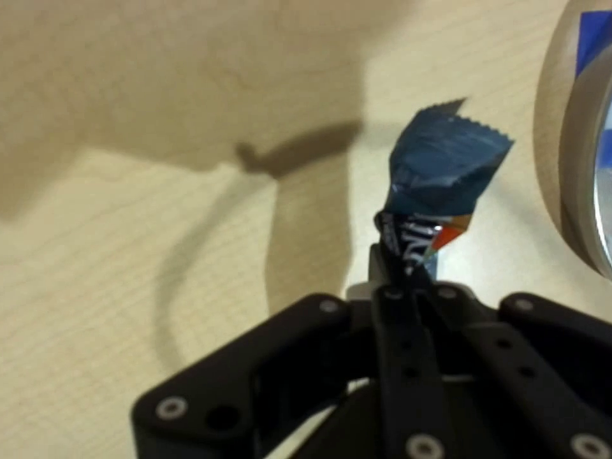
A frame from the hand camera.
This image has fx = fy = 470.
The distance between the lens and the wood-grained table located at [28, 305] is 23 cm.
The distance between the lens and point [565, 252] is 24 cm.
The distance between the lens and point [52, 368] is 24 cm.
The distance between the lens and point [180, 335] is 24 cm.
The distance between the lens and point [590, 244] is 23 cm.
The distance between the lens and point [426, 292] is 13 cm.
